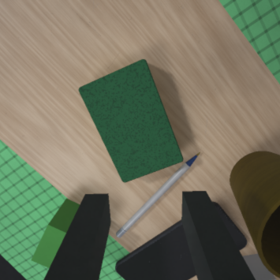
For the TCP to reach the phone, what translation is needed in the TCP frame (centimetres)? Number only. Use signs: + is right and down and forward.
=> +2.9, +14.4, +10.5
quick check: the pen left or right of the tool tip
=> right
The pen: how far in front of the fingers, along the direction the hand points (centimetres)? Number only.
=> 10.7
